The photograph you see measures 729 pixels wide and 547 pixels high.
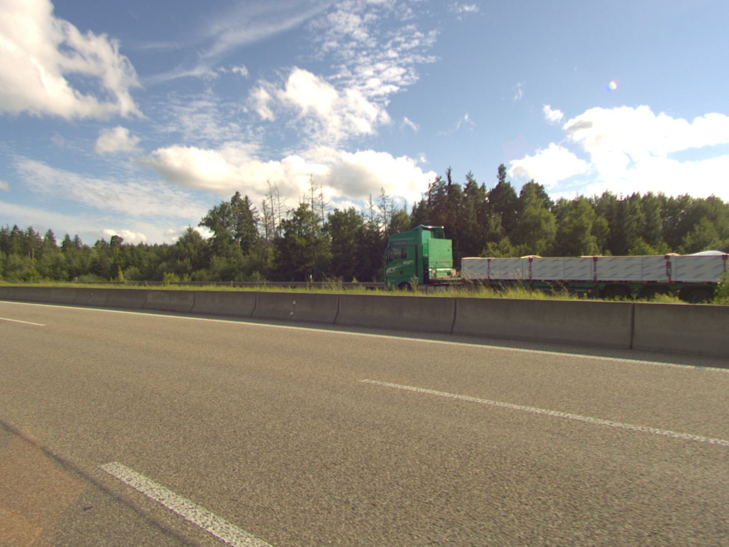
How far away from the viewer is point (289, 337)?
10950mm

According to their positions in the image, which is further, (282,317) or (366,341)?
(282,317)

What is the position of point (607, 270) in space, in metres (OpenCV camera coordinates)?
(9.50, -0.12, 19.86)

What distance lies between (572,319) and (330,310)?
6.27 meters

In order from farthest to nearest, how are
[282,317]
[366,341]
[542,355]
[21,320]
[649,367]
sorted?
1. [21,320]
2. [282,317]
3. [366,341]
4. [542,355]
5. [649,367]

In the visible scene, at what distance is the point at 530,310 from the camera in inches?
402

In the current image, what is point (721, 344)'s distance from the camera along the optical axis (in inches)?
326

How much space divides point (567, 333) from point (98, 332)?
10.9m

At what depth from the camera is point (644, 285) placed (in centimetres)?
1920

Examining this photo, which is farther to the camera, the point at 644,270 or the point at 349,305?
the point at 644,270

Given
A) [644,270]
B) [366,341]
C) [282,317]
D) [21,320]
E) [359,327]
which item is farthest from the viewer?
[644,270]

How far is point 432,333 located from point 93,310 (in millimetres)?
15798

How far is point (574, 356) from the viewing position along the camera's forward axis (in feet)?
27.5

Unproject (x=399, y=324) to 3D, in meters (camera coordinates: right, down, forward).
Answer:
(0.83, 1.22, 11.99)

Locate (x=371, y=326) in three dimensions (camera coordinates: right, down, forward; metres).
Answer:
(0.17, 1.32, 12.45)

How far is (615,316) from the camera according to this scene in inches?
366

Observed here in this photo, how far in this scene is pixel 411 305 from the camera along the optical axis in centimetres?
1195

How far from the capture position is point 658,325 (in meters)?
8.87

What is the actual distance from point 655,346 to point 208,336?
8909 millimetres

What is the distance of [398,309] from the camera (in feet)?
40.0

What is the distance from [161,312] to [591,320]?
15.0m

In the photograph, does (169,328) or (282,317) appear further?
(282,317)

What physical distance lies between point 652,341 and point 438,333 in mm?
4121
